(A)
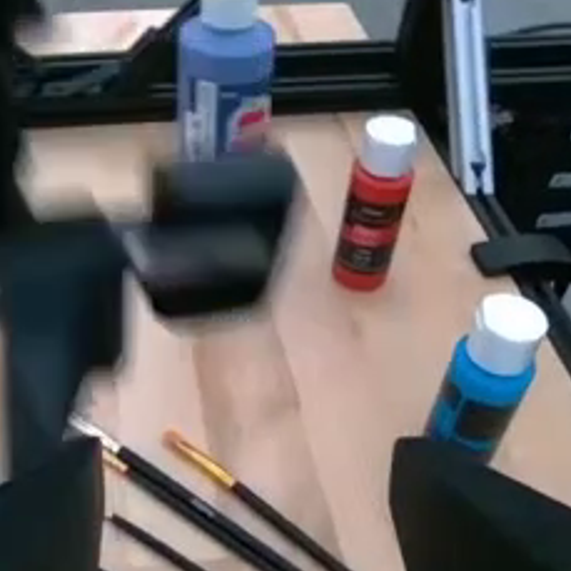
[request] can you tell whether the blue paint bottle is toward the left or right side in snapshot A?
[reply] right
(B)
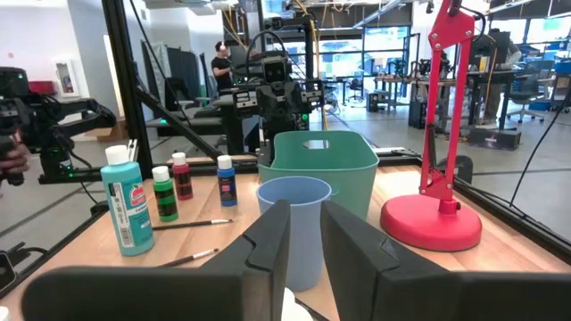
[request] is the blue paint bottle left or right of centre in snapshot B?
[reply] left
